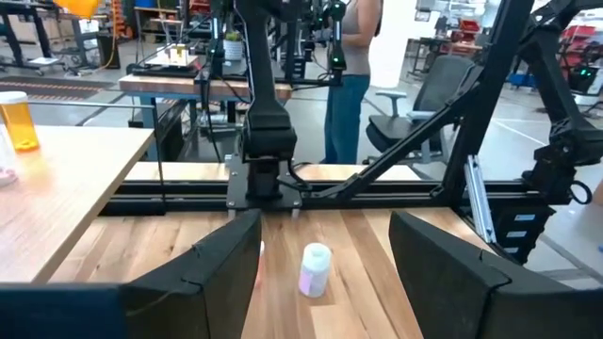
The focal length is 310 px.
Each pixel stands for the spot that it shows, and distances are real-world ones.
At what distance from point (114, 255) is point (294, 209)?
0.265 meters

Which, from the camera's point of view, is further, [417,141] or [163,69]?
[163,69]

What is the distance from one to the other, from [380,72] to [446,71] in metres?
2.301

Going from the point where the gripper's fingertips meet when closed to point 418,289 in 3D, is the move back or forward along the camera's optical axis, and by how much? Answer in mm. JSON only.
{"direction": "back", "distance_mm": 23}

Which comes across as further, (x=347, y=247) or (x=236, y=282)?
(x=347, y=247)

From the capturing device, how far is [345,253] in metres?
0.449

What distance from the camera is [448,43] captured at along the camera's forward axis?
423.5cm

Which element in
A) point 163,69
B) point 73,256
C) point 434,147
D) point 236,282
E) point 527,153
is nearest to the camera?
point 236,282

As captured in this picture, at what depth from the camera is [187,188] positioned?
537 millimetres

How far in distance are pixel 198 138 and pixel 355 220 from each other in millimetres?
2236

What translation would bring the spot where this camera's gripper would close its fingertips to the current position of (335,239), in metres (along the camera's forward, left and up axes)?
(0.367, -0.040, -0.086)

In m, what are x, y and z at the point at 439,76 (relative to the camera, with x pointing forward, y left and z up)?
(1.912, -0.856, 0.600)

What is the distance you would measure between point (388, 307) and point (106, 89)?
4.314 m

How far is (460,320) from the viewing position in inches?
2.71

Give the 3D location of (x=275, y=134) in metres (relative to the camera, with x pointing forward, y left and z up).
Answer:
(0.485, 0.044, 0.060)

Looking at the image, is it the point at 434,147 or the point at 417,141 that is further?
the point at 434,147

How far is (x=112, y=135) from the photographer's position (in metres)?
0.395

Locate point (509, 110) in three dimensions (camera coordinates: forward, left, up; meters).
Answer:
(4.579, -3.114, 0.930)

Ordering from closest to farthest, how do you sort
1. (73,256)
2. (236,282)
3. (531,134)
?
1. (236,282)
2. (73,256)
3. (531,134)

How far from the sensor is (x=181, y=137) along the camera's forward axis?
2.269 m

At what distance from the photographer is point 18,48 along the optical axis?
168.89 inches

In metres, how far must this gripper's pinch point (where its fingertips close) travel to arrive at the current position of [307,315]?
0.281

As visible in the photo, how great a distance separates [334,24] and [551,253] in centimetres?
208.3

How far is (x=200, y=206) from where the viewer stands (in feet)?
1.662

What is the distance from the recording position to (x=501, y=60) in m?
0.464

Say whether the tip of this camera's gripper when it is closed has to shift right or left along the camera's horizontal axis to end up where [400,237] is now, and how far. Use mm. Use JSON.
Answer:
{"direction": "right", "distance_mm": 21}

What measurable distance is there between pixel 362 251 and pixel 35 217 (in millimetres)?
378
